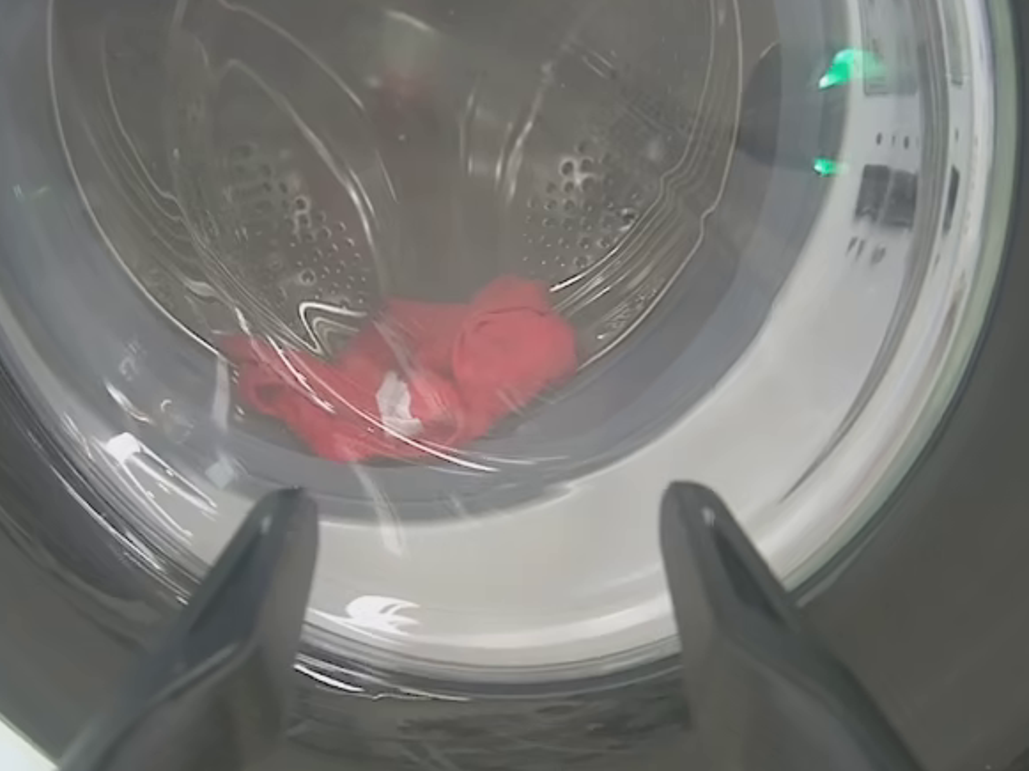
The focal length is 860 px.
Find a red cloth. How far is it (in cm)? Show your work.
Location: (441, 366)
Edges: (267, 412), (574, 341)
Size in the image = √((574 - 267)² + (412 - 341)²) = 315 px
True size ≈ 14.4 cm
Distance = focal length · true size / size in the image = 860 · 14.4 / 315 = 39.3 cm
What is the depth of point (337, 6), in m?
0.329
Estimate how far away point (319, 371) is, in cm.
39.8
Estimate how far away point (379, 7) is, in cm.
33.1
